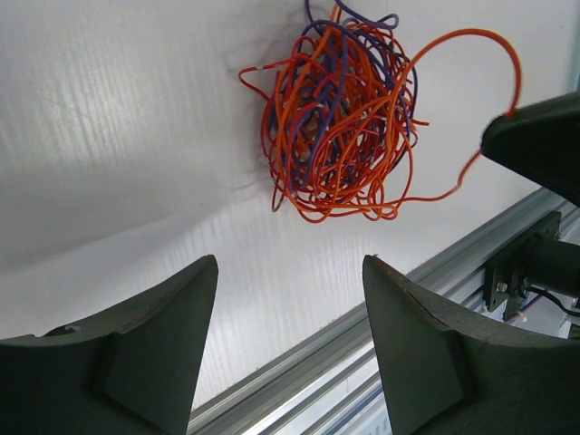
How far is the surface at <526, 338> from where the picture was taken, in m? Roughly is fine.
about 0.06 meters
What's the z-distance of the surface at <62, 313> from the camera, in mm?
about 143 millimeters
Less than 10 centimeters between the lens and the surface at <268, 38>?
no
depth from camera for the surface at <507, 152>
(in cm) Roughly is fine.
about 11 centimeters
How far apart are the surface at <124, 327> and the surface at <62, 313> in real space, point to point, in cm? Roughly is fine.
about 9 centimeters
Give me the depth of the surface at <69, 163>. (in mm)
about 131 millimeters
